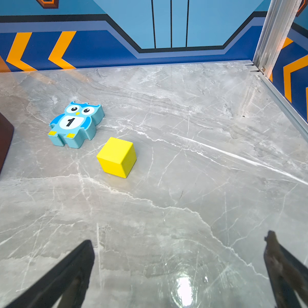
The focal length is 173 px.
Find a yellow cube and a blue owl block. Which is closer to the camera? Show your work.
Yellow cube: at (117, 156), depth ≈ 18.6 cm
Blue owl block: at (75, 124), depth ≈ 23.0 cm
Comparison: 18.6 < 23.0
Answer: yellow cube
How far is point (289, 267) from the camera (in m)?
0.075
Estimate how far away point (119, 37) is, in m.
0.369
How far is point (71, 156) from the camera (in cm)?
22.1
